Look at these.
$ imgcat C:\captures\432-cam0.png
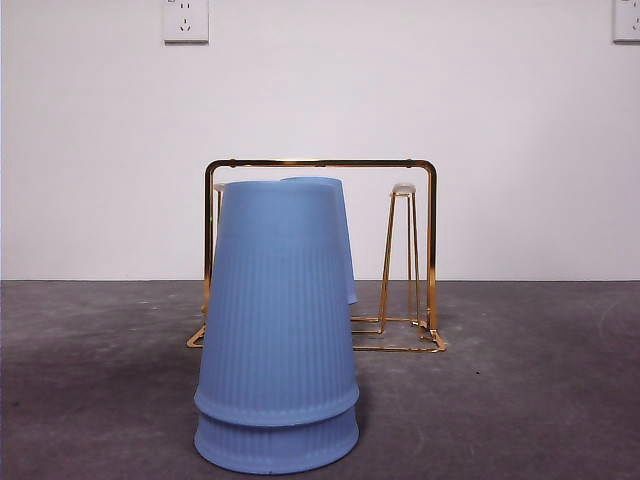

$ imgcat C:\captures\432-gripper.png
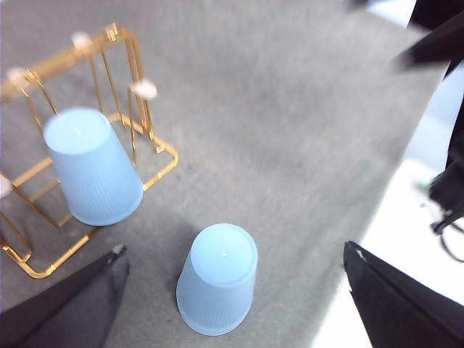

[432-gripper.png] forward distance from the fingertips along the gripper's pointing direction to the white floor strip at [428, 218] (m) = 0.317
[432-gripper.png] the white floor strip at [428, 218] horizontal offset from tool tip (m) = right: 0.272
